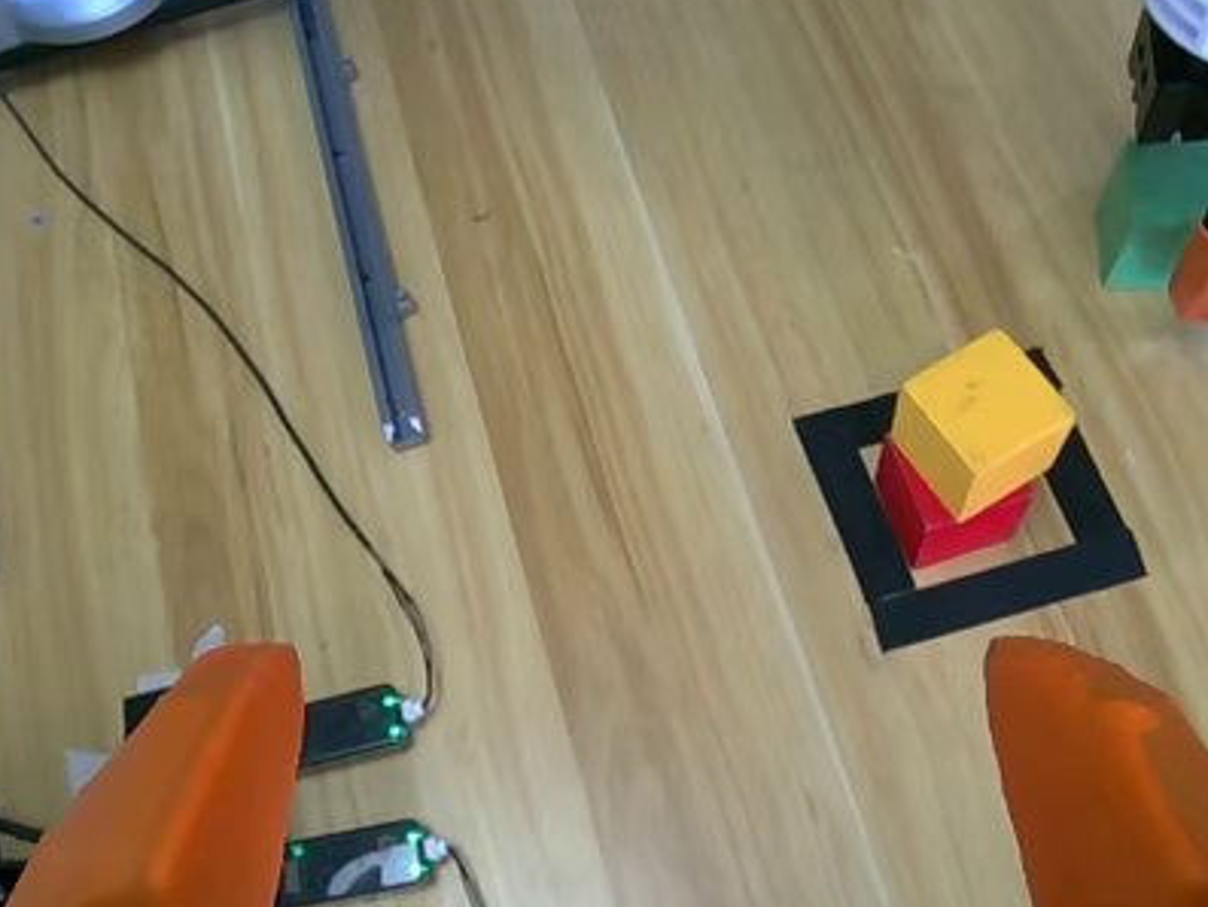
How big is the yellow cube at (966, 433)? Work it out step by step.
True size ≈ 5.0 cm
Edges: (918, 472), (1042, 374)
Size in pixels = √((1042 − 918)² + (472 − 374)²) = 158 px
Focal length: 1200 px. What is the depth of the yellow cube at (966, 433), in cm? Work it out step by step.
Depth = focal length × true size / size in pixels = 1200 × 5.0 / 158 = 38.0 cm
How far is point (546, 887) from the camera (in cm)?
42.4
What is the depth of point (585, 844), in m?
0.427
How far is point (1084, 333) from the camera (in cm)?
47.3
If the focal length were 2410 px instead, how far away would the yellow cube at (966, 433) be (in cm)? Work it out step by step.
Depth = focal length × true size / size in pixels = 2410 × 5.0 / 158 = 76.3 cm
